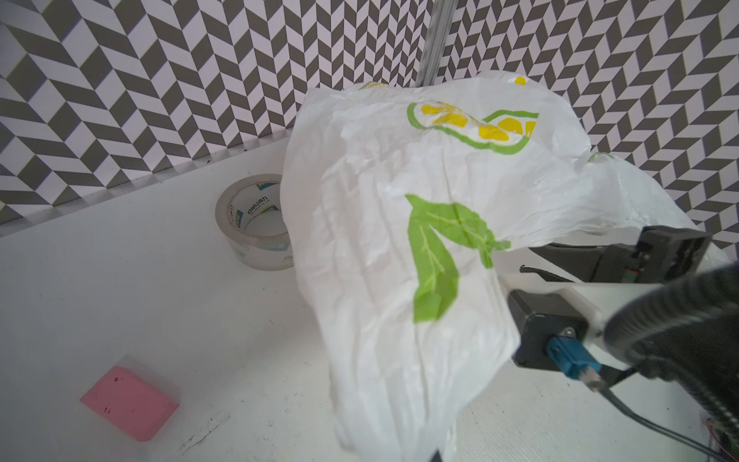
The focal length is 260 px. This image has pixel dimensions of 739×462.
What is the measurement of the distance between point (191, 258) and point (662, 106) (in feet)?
2.260

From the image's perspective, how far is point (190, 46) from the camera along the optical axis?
0.964 feet

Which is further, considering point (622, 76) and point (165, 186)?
point (622, 76)

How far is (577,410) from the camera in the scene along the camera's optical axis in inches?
12.03

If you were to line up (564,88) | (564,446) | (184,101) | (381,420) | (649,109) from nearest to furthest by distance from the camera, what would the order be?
(381,420) → (564,446) → (184,101) → (649,109) → (564,88)

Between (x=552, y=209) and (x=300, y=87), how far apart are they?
0.433m

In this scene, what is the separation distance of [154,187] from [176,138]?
6.7cm

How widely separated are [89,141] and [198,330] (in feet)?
0.760

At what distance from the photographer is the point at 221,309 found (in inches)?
10.83

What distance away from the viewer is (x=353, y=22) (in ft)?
1.370

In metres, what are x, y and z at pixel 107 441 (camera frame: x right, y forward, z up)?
(-0.232, 0.207, -0.145)

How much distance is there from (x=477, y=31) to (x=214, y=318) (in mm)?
646

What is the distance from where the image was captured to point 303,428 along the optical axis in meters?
0.240

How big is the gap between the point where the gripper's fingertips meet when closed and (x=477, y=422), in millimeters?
237

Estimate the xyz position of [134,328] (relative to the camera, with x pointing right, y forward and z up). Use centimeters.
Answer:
(-25.2, 24.9, -7.2)

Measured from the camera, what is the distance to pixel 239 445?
0.734 ft

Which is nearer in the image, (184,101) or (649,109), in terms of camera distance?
(184,101)

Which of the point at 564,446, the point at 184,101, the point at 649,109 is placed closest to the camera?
the point at 564,446

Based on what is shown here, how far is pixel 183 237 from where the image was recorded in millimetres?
306

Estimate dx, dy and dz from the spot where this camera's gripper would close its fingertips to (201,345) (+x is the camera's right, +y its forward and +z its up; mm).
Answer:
(-189, 160, -40)

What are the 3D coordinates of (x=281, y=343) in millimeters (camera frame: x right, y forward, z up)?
(-118, 271, -94)

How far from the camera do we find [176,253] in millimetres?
295

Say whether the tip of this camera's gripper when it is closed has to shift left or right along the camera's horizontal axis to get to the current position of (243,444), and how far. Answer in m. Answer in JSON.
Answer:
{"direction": "left", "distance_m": 0.131}

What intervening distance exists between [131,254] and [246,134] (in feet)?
0.716

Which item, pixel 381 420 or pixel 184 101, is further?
pixel 184 101

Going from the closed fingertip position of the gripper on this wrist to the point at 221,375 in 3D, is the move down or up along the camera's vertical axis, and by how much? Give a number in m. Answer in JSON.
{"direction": "down", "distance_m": 0.063}

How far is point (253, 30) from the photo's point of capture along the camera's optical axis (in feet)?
1.071
